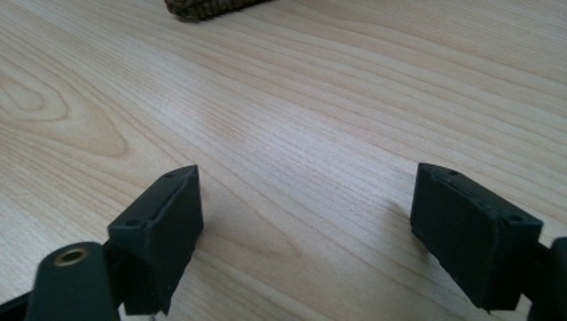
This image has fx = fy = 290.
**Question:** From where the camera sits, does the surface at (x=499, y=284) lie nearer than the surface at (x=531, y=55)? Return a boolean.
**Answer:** true

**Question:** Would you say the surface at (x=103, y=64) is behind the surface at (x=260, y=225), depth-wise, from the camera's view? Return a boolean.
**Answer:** true

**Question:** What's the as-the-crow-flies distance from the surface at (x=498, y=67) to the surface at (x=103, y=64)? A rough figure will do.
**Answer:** about 8 inches

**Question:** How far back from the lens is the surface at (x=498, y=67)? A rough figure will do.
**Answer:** about 6 inches

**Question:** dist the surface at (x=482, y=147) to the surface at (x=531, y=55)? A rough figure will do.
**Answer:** about 3 inches

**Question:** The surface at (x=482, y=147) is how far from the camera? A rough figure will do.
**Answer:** about 5 inches

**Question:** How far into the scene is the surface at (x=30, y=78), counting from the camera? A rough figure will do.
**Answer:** about 6 inches

